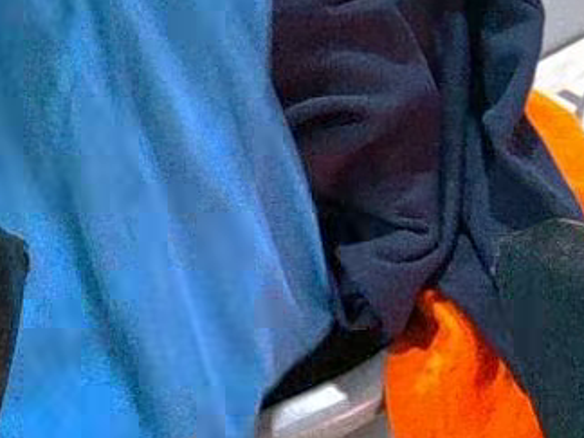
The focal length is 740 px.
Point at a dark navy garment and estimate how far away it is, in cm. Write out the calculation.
Position in the image: (408, 8)
Edge pixels: (286, 118), (534, 71)
Span in pixels = √((534 - 286)² + (118 - 71)²) = 252 px
True span ≈ 8.1 cm
Distance = focal length · true span / span in pixels = 740 · 8.1 / 252 = 23.8 cm
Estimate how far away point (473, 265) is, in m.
0.219
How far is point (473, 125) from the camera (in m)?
0.231
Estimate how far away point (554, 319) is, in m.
0.087
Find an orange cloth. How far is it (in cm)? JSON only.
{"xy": [464, 422], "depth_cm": 22.0}
